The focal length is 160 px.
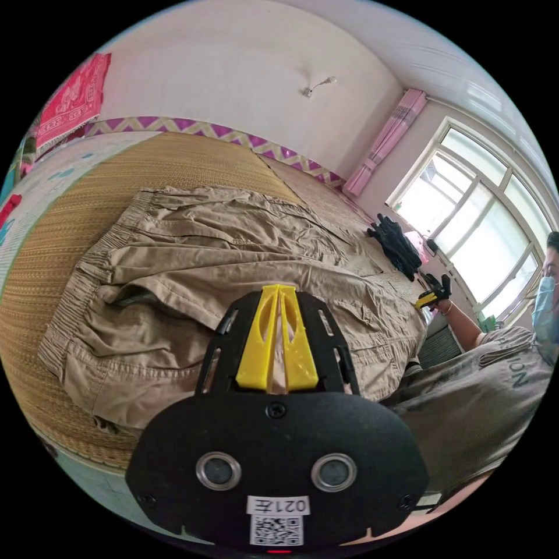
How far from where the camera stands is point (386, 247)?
0.942 m

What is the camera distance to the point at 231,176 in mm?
652

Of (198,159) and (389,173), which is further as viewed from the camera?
(389,173)

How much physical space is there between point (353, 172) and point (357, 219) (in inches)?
65.42

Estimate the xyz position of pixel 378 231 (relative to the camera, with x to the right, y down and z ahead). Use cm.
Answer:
(68.0, -37.0, 100.3)

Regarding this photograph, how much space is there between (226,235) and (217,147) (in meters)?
1.365

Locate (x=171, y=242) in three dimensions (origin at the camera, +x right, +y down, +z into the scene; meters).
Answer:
(-0.199, -0.074, 0.250)

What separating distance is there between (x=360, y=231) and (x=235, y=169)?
2.923 feet

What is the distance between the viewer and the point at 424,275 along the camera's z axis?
137.3cm

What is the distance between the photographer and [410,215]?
68.49 inches

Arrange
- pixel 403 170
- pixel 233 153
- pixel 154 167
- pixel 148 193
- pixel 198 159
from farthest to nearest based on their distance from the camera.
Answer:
pixel 403 170, pixel 233 153, pixel 198 159, pixel 154 167, pixel 148 193

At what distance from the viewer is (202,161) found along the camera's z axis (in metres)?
0.660

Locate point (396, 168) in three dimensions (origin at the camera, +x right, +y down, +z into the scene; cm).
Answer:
(164.1, -164.9, 164.2)

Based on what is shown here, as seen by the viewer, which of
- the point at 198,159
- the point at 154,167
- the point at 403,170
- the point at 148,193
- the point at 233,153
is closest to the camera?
the point at 148,193

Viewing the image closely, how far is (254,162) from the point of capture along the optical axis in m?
1.080

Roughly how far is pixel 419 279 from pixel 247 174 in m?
1.581

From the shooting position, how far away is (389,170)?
68.22 inches

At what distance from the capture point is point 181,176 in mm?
470

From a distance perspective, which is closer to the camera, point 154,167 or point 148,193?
point 148,193

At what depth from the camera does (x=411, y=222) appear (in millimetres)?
1741

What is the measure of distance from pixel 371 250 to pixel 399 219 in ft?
5.245

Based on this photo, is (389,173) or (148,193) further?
(389,173)

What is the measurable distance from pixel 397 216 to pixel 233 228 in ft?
7.800
